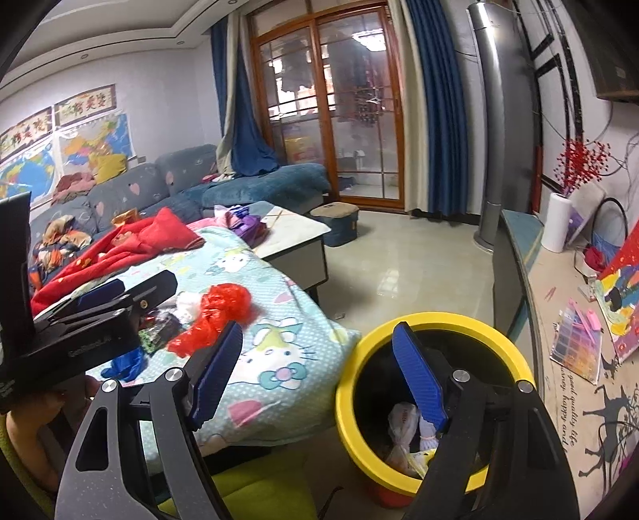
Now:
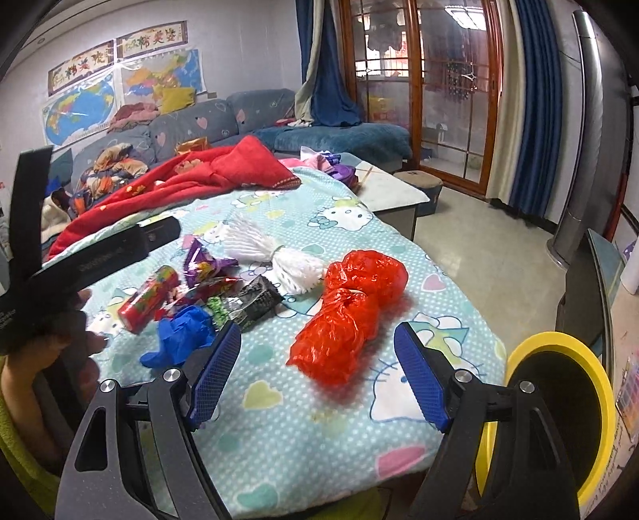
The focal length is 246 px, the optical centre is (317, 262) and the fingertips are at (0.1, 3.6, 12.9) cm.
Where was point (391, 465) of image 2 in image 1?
[240, 414]
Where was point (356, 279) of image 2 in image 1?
[213, 303]
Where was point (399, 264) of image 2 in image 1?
[240, 288]
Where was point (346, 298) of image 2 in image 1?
[207, 315]
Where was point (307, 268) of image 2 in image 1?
[194, 302]
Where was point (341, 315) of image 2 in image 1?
[203, 325]
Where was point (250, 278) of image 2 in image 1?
[163, 316]
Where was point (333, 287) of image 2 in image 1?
[202, 310]
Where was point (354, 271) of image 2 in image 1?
[212, 297]
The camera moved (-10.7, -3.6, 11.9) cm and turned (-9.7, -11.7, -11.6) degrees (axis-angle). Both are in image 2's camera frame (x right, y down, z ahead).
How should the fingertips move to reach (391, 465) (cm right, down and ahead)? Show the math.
In image 1: (240, 414)
Lens distortion: too large to triangulate
Estimated depth ~ 11.5 cm
Right of the camera ~ 4.9 cm
Down from the camera ~ 13.4 cm
From the fingertips = (right, down, depth) - fingertips = (4.9, 13.4, 11.5) - (0.1, 3.6, 12.9) = (4.8, 9.8, -1.4) cm
Is that point where the fingertips would close? no
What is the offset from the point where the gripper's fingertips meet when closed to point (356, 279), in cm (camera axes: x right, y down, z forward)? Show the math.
In image 1: (213, 303)
Lens distortion: too large to triangulate
Estimated depth ~ 20.1 cm
Right of the camera = (x - centre x) * depth / focal length = (356 - 317) * 20.1 / 246 = 3.2 cm
Down from the camera = (y - centre y) * depth / focal length = (279 - 262) * 20.1 / 246 = 1.4 cm
From the fingertips = (right, down, depth) - fingertips = (3.2, 1.4, 20.1) - (0.1, 3.6, 12.9) = (3.1, -2.2, 7.2) cm
Is that point where the fingertips would close? no
